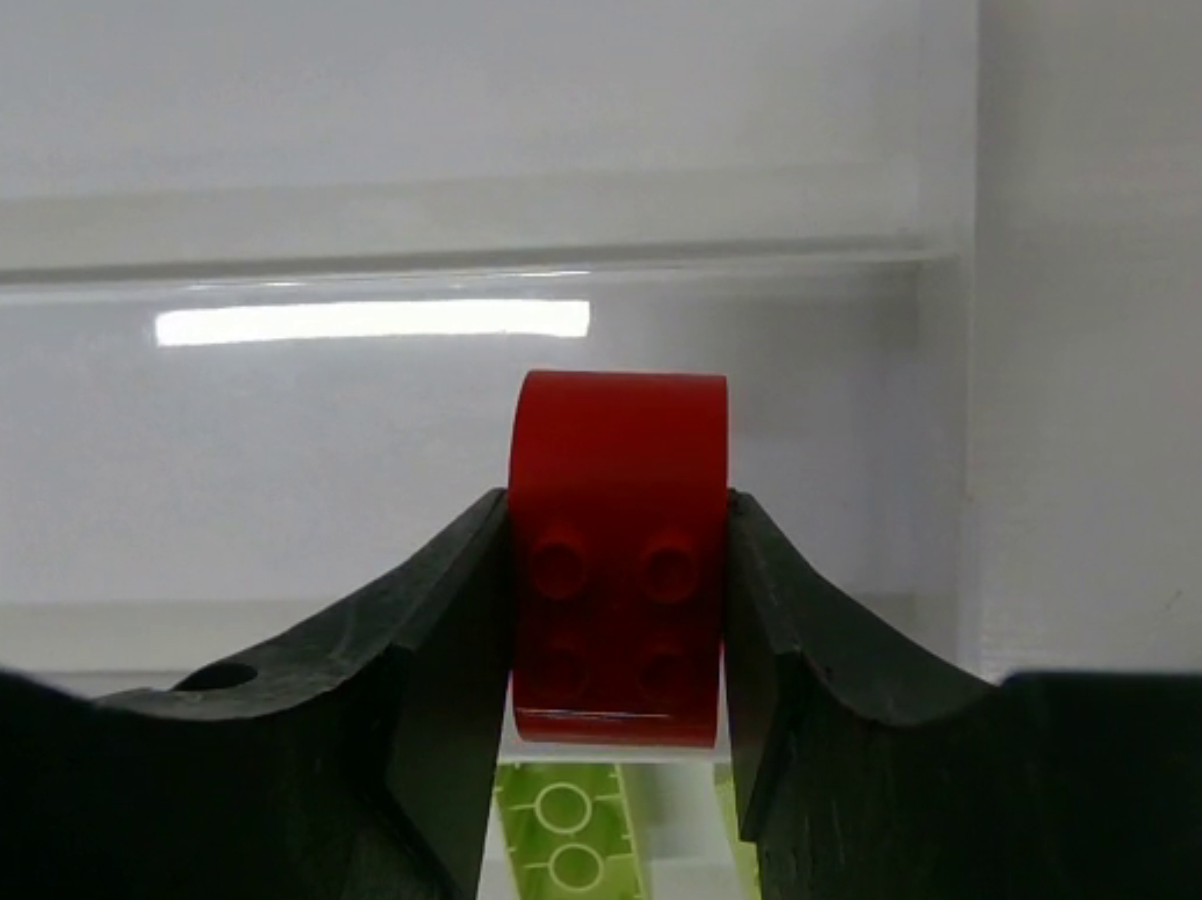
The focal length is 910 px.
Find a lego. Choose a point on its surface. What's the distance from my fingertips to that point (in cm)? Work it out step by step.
Where the fingertips would meet: pixel (618, 514), depth ≈ 14.9 cm
Lego: pixel (620, 451), depth ≈ 13.5 cm
Forward = object depth - fingertip depth = 13.5 - 14.9 = -1.4 cm
Right of the fingertips ≈ 0.1 cm
Down from the fingertips ≈ -1.1 cm
Straight-line distance = √(forward² + right² + down²) = √((-1.4)² + 0.1² + (-1.1)²) = 1.8 cm
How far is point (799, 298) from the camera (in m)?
0.207
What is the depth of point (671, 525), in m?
0.134
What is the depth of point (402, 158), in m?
0.206
